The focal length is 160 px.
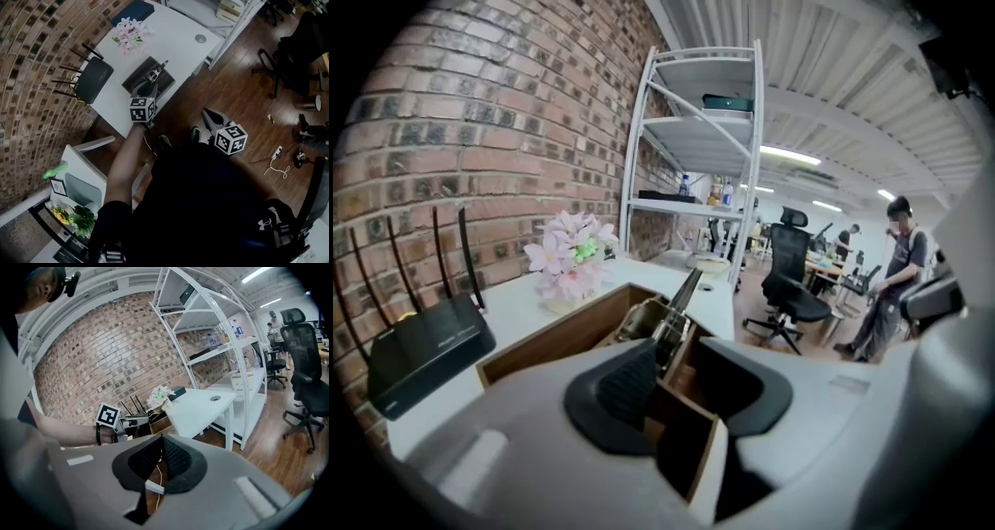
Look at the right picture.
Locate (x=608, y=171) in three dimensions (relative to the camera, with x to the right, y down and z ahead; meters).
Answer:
(-0.264, -0.414, 0.612)

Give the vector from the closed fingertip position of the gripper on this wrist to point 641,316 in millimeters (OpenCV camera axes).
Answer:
(-33, -3, 33)

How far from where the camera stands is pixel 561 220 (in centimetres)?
26.0

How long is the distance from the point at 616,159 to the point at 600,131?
0.516 ft

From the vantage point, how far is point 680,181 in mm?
1488

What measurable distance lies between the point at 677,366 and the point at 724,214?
2.000 feet

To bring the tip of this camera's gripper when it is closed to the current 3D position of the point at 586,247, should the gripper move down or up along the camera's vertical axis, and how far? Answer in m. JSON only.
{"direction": "up", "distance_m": 0.083}

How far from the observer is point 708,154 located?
89.8cm

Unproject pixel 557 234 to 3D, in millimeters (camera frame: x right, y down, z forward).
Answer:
(-181, -49, 224)

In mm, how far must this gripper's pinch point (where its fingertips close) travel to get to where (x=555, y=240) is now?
233

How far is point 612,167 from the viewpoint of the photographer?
62.1 cm

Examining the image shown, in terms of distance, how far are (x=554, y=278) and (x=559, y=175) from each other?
416 mm

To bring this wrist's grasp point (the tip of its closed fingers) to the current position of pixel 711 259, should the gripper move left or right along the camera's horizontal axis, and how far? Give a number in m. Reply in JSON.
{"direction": "right", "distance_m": 0.234}

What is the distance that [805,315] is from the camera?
0.86m

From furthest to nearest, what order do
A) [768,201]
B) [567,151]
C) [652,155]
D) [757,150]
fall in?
[768,201], [652,155], [757,150], [567,151]

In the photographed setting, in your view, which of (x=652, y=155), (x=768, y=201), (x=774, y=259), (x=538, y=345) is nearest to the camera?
(x=538, y=345)

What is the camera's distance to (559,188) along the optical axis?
1.416ft

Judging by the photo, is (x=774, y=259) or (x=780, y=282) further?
(x=774, y=259)

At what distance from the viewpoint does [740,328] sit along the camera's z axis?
4.643ft

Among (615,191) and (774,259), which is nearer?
(615,191)

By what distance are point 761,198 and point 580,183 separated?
195.05 inches

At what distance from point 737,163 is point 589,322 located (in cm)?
124.5

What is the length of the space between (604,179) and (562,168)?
212 millimetres

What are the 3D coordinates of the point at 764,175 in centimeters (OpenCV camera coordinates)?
(269.2, -246.4, 359.0)

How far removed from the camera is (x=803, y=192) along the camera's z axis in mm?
3488

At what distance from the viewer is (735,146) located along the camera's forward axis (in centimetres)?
50.4

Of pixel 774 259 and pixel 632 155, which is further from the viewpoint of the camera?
pixel 774 259
